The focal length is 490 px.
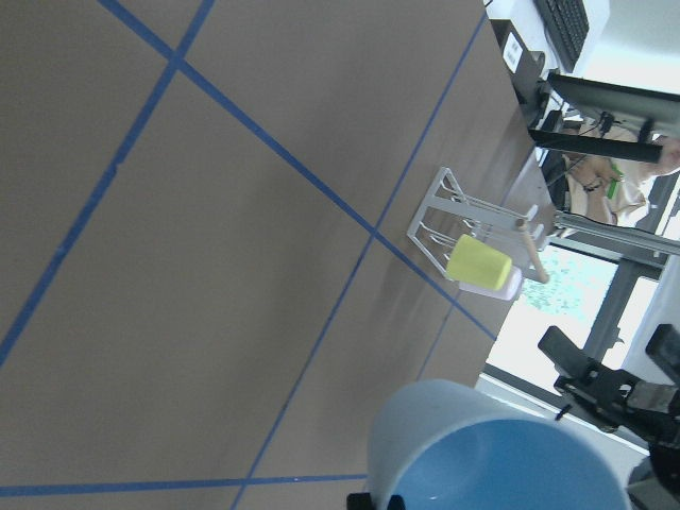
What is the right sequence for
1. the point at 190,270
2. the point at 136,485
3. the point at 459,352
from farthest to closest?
1. the point at 459,352
2. the point at 136,485
3. the point at 190,270

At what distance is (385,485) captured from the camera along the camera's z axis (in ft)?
0.665

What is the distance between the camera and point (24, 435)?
0.432 m

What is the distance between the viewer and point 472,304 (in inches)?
43.16

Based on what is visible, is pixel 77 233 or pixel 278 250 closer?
pixel 77 233

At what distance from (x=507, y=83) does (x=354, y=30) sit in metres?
0.457

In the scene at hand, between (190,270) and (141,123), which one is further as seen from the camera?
(190,270)

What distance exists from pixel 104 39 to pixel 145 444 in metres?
0.410

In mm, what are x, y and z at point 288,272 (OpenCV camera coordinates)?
(-67, 19, 632)

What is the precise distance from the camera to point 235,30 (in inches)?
18.16

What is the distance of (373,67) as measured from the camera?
2.066 feet

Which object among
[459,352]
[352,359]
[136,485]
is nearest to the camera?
[136,485]

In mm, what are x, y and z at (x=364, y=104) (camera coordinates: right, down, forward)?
(31, -198, 640)

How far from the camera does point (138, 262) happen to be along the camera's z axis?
462mm

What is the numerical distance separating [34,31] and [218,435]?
0.484m

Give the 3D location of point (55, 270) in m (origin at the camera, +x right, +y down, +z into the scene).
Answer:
(-0.233, 0.010, 0.403)

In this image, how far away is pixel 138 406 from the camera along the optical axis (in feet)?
1.706

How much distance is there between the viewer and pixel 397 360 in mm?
930

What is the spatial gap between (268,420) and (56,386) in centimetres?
31.9

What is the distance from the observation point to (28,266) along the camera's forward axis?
1.263ft

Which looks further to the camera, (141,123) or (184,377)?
(184,377)

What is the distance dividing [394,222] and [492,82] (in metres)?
0.332

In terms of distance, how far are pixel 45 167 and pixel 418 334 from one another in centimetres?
73.4
